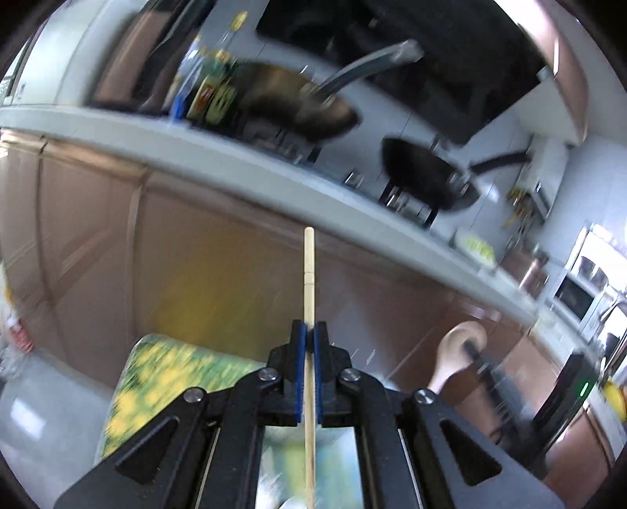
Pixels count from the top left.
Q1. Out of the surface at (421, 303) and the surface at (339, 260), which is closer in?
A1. surface at (339, 260)

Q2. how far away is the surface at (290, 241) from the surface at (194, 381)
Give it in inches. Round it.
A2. 11

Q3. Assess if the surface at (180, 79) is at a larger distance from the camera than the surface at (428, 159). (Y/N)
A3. N

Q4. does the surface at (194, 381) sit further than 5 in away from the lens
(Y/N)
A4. Y

